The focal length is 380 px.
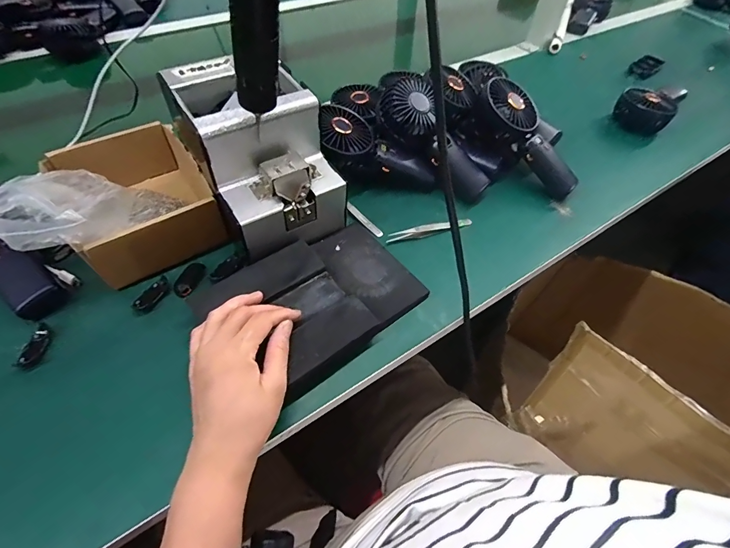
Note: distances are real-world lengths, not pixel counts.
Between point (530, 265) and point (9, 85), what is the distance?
1.218 metres

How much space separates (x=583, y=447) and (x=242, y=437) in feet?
1.620

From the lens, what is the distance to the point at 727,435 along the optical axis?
437mm

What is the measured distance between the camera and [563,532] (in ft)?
0.723

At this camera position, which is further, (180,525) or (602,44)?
(602,44)

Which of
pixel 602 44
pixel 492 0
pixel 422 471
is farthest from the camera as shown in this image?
pixel 492 0

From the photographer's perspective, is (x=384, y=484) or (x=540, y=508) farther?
(x=384, y=484)

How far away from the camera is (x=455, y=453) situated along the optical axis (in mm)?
504

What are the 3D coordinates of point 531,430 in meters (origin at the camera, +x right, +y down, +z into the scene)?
(0.264, 0.247, 0.606)

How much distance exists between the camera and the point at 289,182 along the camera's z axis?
388 millimetres

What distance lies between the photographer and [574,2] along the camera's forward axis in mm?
951

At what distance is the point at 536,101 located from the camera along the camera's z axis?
0.871 m

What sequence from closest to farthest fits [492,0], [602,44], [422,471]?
[422,471] → [602,44] → [492,0]

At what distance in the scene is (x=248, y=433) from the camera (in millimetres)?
291

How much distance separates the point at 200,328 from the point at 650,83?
943 millimetres

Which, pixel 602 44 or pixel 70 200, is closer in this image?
pixel 70 200

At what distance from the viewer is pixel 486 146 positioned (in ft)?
1.853

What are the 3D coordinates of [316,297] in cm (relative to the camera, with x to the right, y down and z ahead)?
(-5.0, 2.5, 39.5)

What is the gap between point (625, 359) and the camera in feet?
1.708

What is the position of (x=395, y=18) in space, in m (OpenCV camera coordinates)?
(0.084, -0.707, 1.057)

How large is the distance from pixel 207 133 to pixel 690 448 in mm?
643

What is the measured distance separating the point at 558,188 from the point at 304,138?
1.149ft

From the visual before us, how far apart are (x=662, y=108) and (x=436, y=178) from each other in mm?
416
